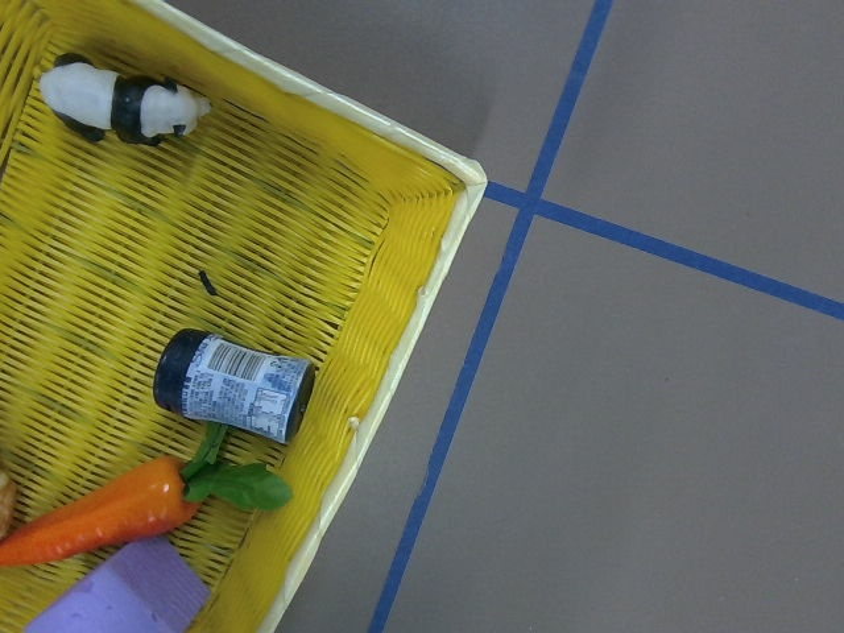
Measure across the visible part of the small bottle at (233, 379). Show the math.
True size ≈ 4.3 cm
Opposite edges: (221, 424), (243, 347)
Apparent size = √((243 - 221)² + (424 - 347)²) = 80 px
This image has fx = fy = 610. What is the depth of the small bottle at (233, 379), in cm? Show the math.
Depth = focal length · true size / apparent size = 610 · 4.3 / 80 = 32.8 cm
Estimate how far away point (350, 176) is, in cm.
35.5
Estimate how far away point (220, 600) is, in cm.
37.9
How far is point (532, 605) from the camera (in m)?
0.419
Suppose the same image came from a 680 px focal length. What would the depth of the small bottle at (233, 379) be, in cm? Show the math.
Depth = focal length · true size / apparent size = 680 · 4.3 / 80 = 36.5 cm
